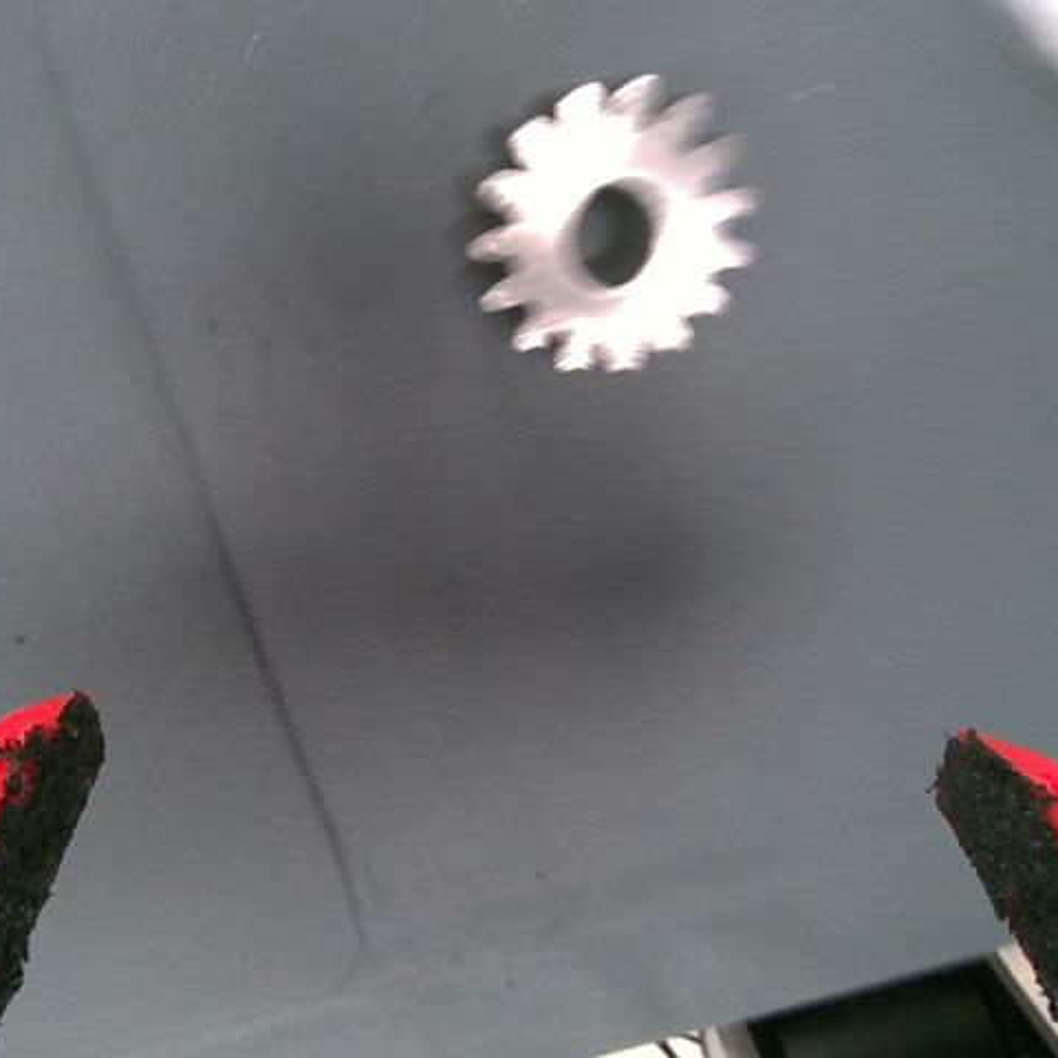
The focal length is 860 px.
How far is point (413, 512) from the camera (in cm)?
16.9
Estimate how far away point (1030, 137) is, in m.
0.154
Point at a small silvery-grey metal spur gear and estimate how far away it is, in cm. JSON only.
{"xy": [602, 142], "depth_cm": 12.2}
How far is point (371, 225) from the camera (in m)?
0.145
